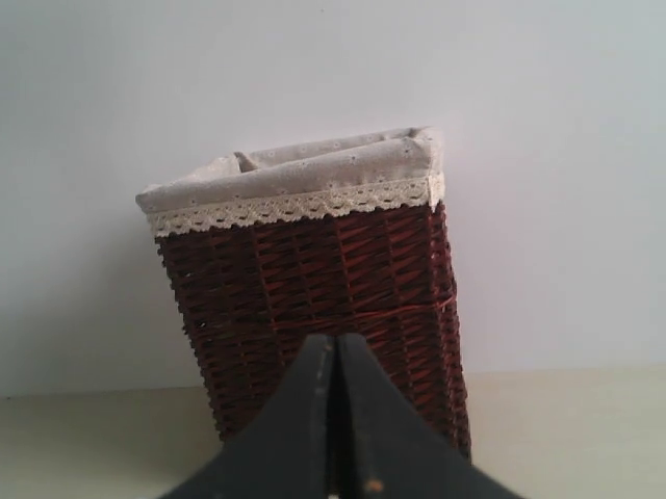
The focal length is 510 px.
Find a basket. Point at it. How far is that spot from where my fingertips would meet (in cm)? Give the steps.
Where the fingertips would meet: pixel (337, 373), depth ≈ 12.0 cm
Basket: pixel (297, 241), depth ≈ 49.8 cm
Forward = object depth - fingertip depth = 49.8 - 12.0 = 37.8 cm
Right of the fingertips ≈ -3.5 cm
Down from the fingertips ≈ -2.2 cm
Straight-line distance = √(forward² + right² + down²) = √(37.8² + (-3.5)² + (-2.2)²) = 38.0 cm
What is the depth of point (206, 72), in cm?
71.4
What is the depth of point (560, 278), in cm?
69.5
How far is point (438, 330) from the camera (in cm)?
50.4
